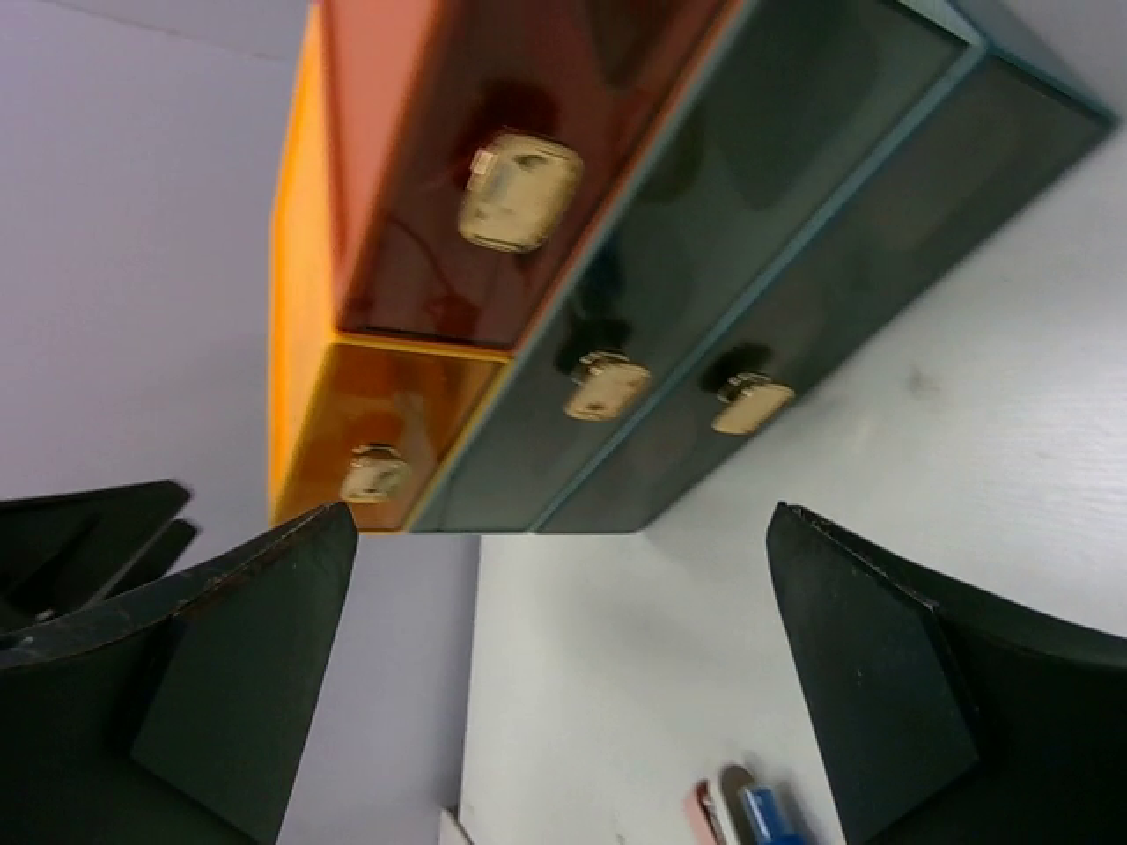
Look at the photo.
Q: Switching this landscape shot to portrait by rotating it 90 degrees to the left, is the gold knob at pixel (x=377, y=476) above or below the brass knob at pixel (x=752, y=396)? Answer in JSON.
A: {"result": "below"}
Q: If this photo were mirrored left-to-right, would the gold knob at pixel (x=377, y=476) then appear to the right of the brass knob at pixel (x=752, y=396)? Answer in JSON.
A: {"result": "yes"}
